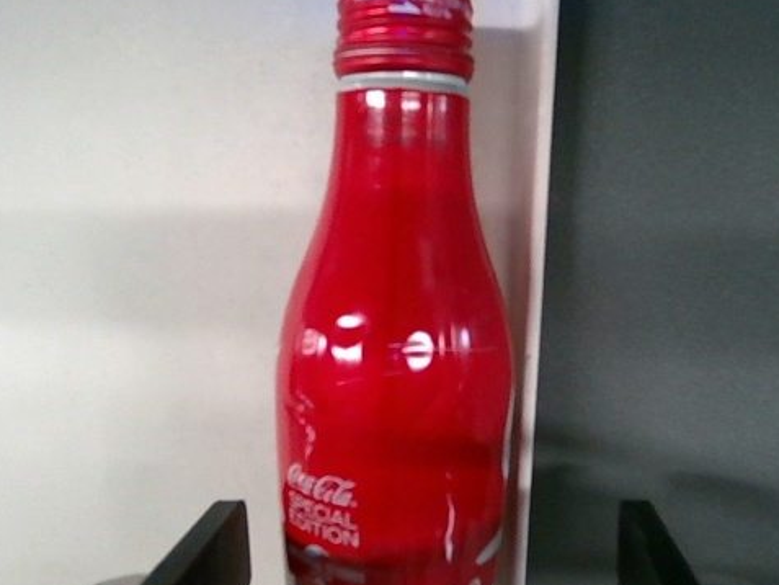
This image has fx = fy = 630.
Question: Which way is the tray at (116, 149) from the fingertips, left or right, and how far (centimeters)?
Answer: Should be 9.3 cm left.

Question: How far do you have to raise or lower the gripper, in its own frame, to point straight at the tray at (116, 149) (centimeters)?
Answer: Shift 9.2 cm up.

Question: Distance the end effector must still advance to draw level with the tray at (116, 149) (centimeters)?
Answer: Estimated 4.1 cm.

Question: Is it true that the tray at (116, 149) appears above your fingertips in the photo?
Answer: Yes.

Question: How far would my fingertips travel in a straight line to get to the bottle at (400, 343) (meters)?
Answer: I estimate 0.053 m.

